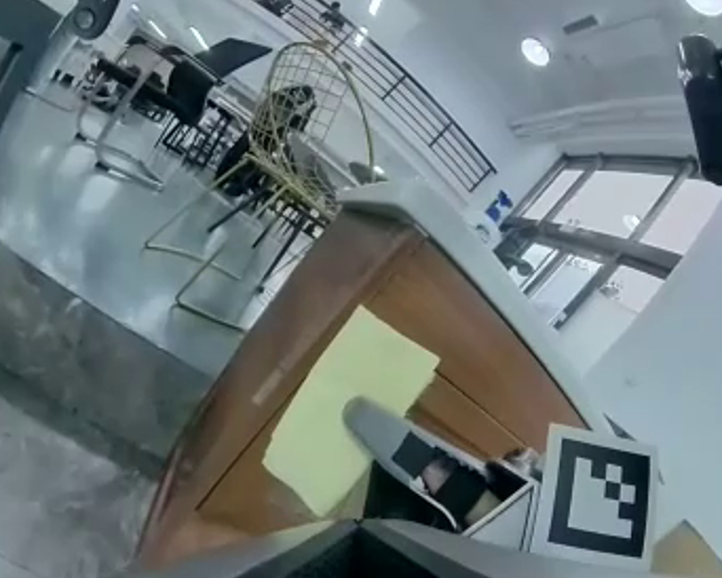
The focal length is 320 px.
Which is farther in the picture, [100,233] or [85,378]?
[100,233]

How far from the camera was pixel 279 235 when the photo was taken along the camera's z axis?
2.264 metres

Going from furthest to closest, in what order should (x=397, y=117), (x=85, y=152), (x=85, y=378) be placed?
(x=397, y=117), (x=85, y=152), (x=85, y=378)

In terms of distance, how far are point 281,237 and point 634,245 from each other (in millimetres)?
3843

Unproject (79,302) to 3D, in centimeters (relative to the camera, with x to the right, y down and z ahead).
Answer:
(-57.1, -0.3, 52.9)

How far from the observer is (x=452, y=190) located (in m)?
6.189

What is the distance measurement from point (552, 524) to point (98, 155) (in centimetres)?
185.1

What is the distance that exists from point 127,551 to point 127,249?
31.51 inches

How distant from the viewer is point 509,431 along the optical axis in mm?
298

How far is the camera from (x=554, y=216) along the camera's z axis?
188.31 inches

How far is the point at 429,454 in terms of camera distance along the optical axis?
0.509ft

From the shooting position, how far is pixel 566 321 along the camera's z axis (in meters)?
3.366

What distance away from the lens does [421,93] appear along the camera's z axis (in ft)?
18.673

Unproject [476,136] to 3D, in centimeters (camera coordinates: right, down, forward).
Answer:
(214.4, -296.9, 589.4)

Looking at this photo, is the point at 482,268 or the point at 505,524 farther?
the point at 482,268

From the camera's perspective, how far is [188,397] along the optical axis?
62.0cm

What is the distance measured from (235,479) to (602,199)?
18.237 ft

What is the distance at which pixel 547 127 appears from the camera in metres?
5.401

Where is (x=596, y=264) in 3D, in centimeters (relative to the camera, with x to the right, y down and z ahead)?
(290.2, -42.7, 355.0)

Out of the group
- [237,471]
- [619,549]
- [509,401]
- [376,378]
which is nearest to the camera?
[619,549]

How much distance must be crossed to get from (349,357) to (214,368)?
1.828ft

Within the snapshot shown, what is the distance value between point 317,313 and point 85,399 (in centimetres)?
71.0

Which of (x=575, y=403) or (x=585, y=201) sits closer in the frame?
(x=575, y=403)
